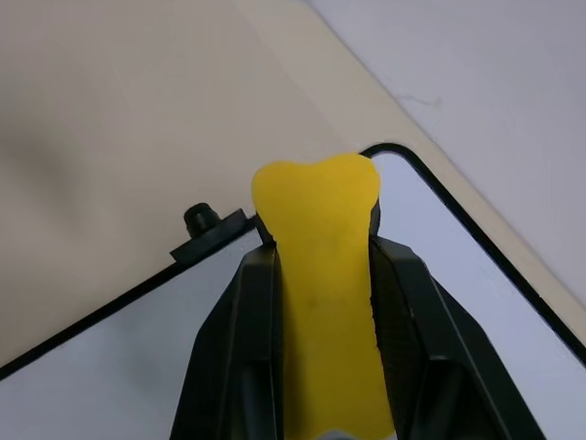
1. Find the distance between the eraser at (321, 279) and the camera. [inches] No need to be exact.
4
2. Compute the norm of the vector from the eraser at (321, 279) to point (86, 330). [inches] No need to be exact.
3
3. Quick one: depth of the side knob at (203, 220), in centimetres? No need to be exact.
13
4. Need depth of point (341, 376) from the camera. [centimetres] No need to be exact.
8
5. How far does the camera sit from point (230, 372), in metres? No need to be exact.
0.06
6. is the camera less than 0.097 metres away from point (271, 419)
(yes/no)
Yes.
